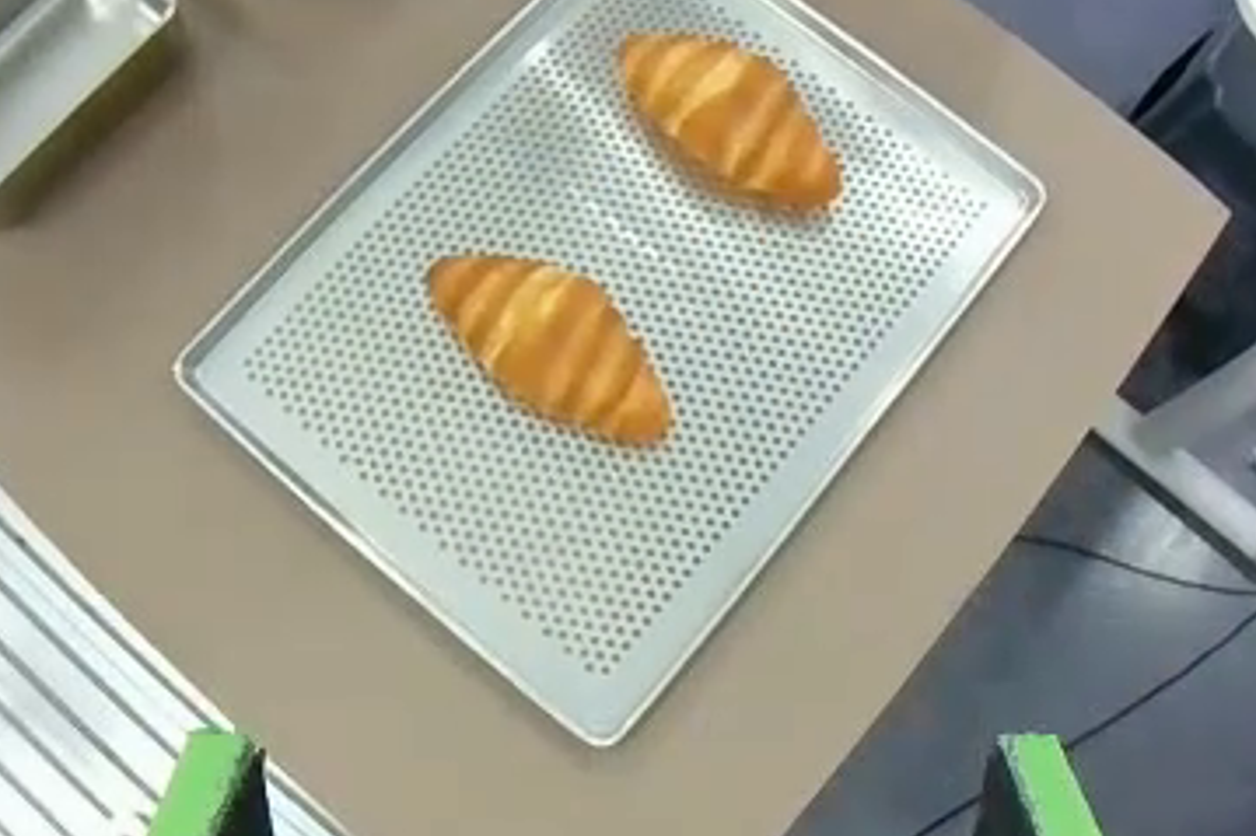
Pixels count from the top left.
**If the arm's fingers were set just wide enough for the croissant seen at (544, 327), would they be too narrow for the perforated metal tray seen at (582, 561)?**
yes

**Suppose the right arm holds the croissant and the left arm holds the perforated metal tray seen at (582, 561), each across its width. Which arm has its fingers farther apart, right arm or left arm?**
left arm

